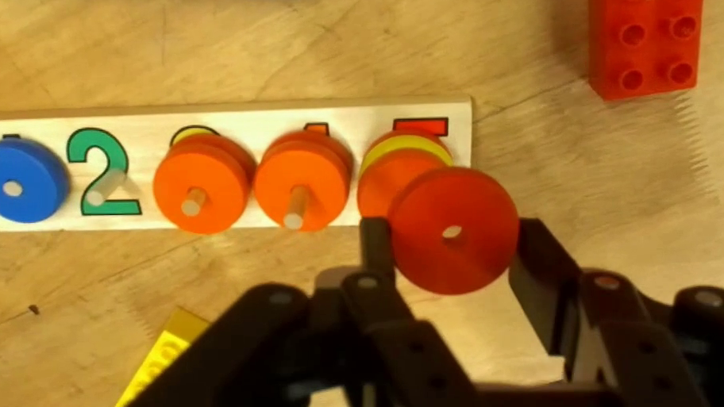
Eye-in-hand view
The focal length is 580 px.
Locate a red-orange disc and estimate the distance from the camera (centimetres). column 454, row 249, 16 centimetres
Quick one: depth of the surface at column 623, row 245? 26 centimetres
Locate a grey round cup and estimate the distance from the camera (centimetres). not in view
Give the depth of the surface at column 440, row 228 relative to the camera. 16 centimetres
Locate a wooden rack with one point. column 270, row 122
